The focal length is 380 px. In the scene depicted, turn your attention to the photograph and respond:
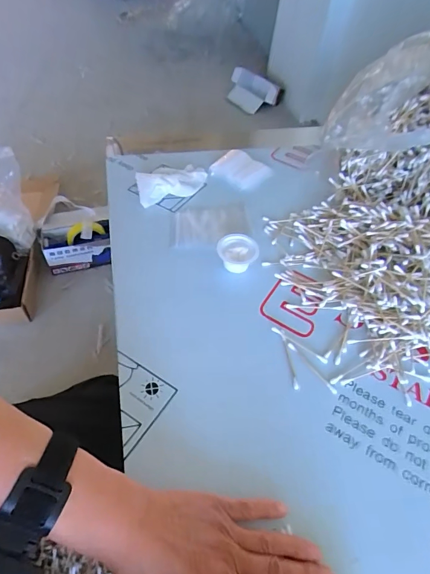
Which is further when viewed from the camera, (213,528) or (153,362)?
(153,362)

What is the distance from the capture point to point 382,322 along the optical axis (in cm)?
43.7

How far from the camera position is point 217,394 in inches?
15.69

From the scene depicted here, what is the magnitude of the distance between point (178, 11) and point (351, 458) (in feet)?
9.020

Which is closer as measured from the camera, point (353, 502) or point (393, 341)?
point (353, 502)

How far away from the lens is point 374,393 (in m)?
0.408

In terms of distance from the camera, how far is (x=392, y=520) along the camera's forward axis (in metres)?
0.334

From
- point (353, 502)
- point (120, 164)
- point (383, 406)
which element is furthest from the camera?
point (120, 164)

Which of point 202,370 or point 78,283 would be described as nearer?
point 202,370

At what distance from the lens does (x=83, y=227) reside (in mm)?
1020

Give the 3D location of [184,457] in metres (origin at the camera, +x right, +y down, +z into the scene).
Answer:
(-0.030, 0.164, 0.363)

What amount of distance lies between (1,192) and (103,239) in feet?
0.858

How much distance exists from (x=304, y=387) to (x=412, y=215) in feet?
0.946

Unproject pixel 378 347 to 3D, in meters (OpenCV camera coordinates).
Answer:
(0.189, 0.070, 0.434)

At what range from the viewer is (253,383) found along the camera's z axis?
0.405 m

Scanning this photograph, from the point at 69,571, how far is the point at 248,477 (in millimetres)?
427

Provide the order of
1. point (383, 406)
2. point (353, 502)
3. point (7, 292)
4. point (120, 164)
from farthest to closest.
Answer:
point (7, 292)
point (120, 164)
point (383, 406)
point (353, 502)

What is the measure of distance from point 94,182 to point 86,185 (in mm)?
35

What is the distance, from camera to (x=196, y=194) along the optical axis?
59.2 cm

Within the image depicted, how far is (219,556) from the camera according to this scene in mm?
289

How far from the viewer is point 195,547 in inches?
11.23

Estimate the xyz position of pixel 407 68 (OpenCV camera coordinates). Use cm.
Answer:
(26.4, -29.9, 51.4)

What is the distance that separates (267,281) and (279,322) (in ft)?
0.208
